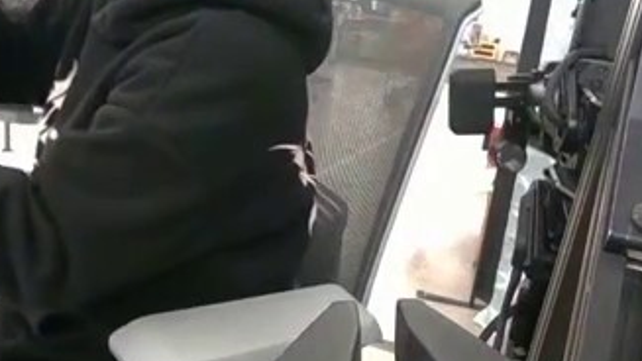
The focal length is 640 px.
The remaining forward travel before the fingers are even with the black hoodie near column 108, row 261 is 27.9 centimeters.
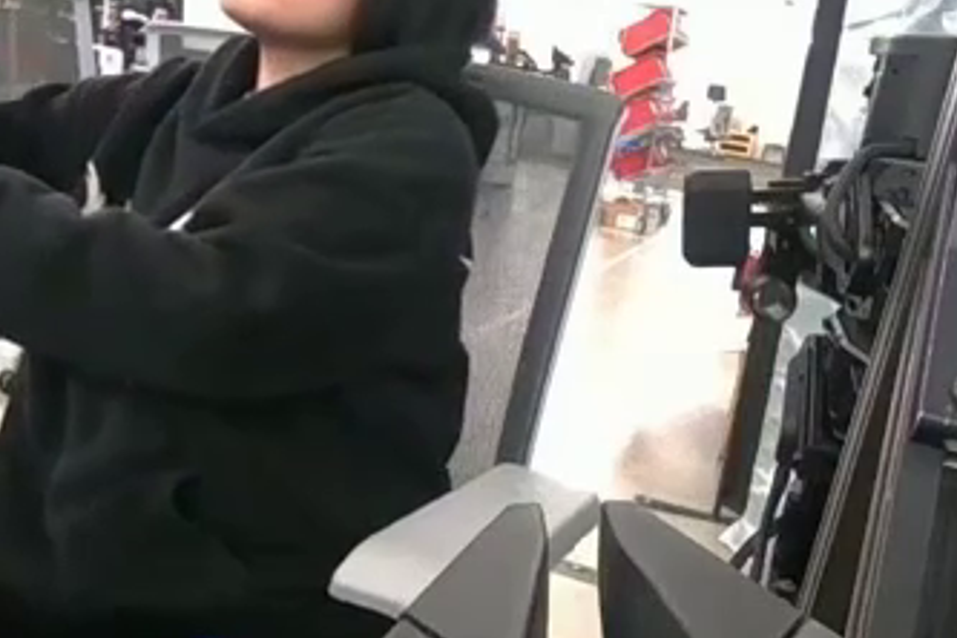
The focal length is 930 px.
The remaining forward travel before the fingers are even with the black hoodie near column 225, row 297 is 34.1 centimeters.
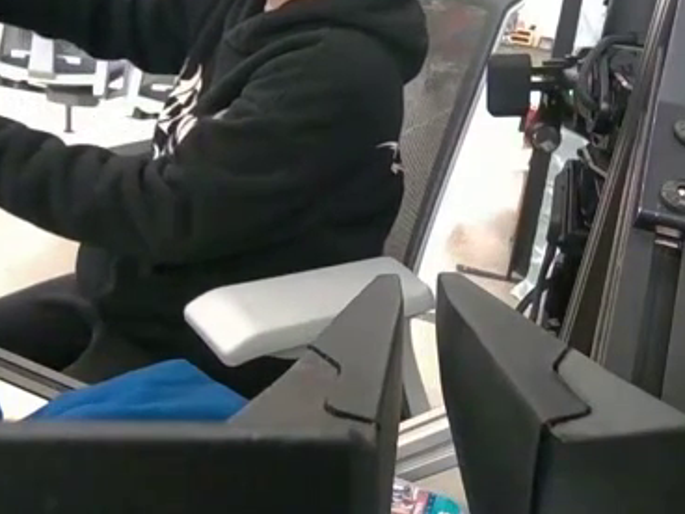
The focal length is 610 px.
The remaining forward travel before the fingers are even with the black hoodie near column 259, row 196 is 36.2 centimeters.
